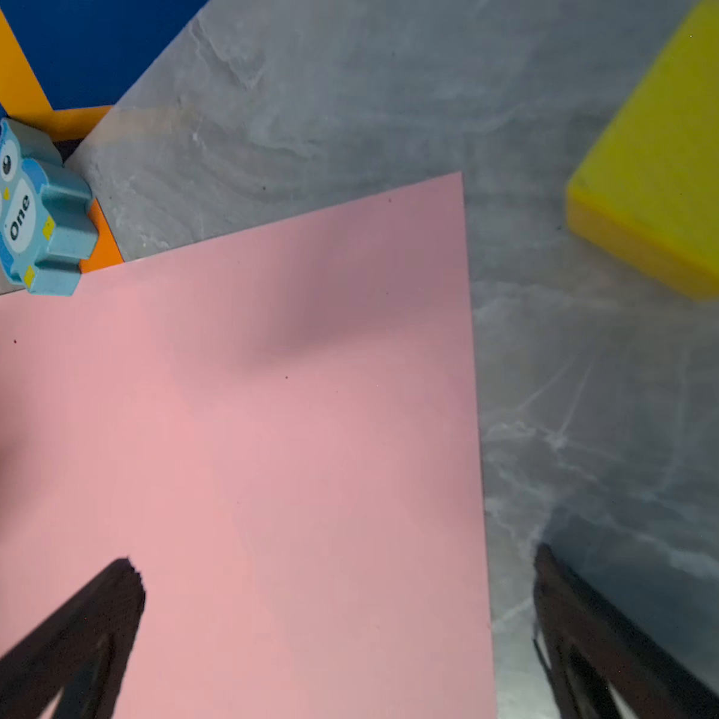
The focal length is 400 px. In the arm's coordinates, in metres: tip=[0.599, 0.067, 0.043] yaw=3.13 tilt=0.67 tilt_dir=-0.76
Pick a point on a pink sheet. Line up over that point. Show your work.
Pink sheet: at (229, 410)
Spot straight below the gripper: (385, 532)
Gap right in the picture ≈ -0.061 m
Gap up in the picture ≈ 0.029 m
Picture right, in the arm's axes = (cos(yaw), sin(yaw)) = (cos(3.13), sin(3.13)) = (-1.000, 0.012)
Picture up, in the arm's axes = (-sin(yaw), cos(yaw)) = (-0.012, -1.000)
Move = gap right × picture right + gap up × picture up = -0.061 × (-1.000, 0.012) + 0.029 × (-0.012, -1.000) = (0.061, -0.030) m
Goal = tip + move = (0.599, 0.067) + (0.061, -0.030) = (0.660, 0.037) m
Length of the move = √(0.061² + (-0.030)²) = 0.068 m
Already lined up (within 0.02 m)? 0.068 ≥ 0.02, so no
